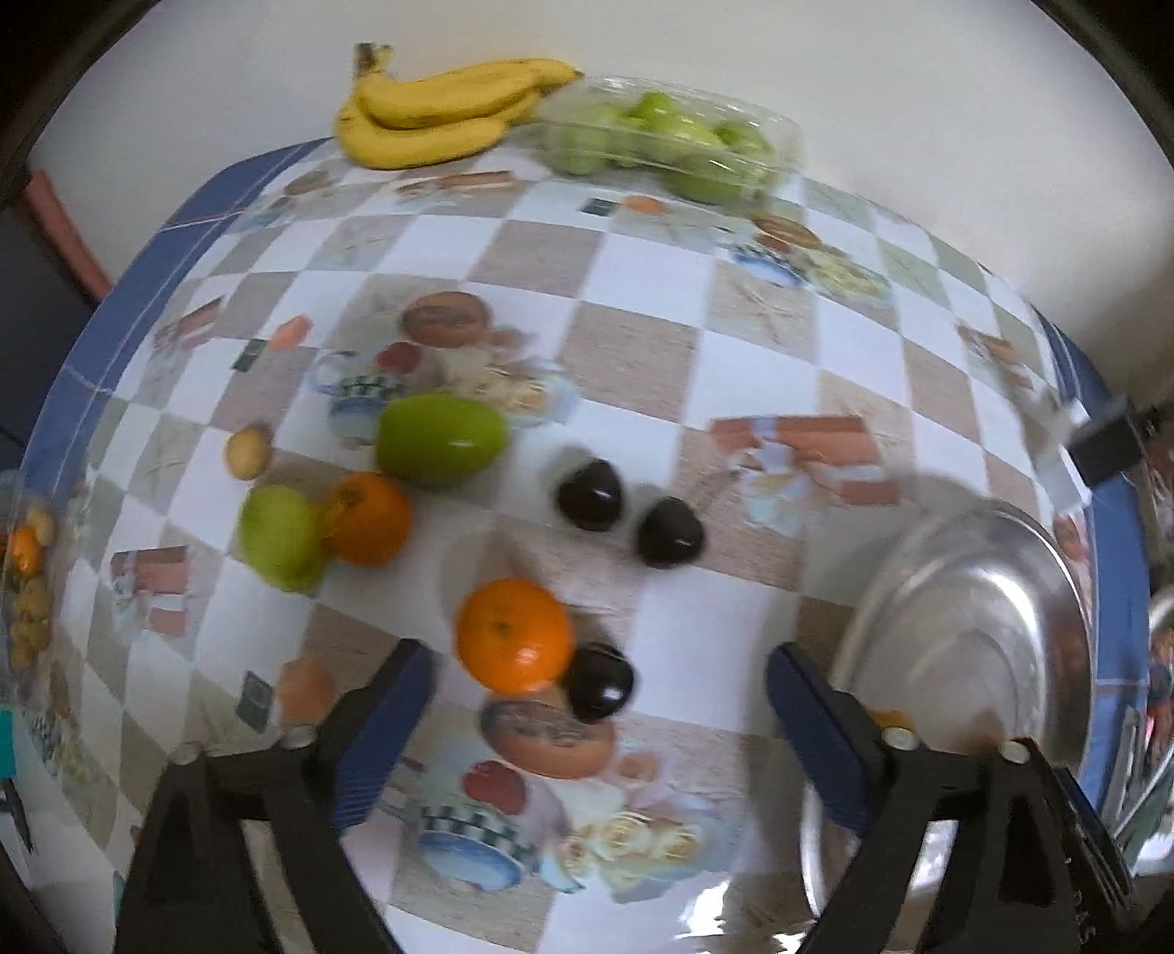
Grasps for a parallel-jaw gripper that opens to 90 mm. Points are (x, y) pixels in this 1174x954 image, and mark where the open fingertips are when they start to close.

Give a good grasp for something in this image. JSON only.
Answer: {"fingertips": [[660, 487], [681, 586]]}

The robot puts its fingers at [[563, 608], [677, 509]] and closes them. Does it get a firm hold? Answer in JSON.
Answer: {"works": false, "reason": "misses"}

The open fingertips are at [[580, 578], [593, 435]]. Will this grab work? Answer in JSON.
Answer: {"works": true}

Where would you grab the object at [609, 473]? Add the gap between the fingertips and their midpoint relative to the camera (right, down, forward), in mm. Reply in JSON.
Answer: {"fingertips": [[580, 555], [599, 454]], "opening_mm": 43, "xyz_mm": [-2, -6, 178]}

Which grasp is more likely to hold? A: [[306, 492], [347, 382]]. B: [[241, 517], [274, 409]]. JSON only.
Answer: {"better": "B", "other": "misses"}

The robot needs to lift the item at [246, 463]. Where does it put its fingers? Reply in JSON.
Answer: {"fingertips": [[231, 500], [278, 421]]}

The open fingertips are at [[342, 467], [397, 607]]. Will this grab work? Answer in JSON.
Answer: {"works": true}

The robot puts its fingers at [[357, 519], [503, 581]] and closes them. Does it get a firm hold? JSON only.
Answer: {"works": false, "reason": "finger_hits_object"}

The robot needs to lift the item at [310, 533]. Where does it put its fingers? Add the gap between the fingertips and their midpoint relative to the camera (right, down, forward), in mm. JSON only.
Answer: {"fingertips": [[315, 478], [439, 534]], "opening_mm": 69, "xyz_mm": [-93, -5, 171]}

